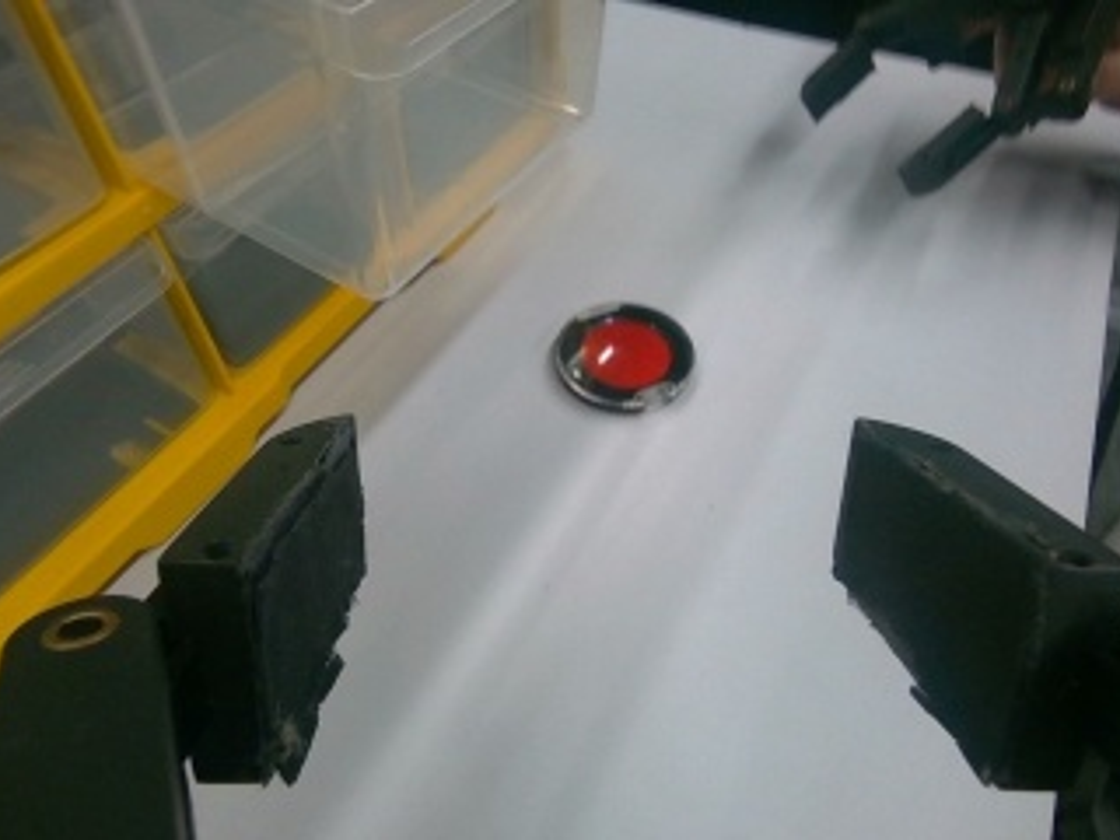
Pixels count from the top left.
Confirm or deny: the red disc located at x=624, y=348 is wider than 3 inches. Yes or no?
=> No
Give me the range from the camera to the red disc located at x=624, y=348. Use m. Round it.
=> Around 0.34 metres
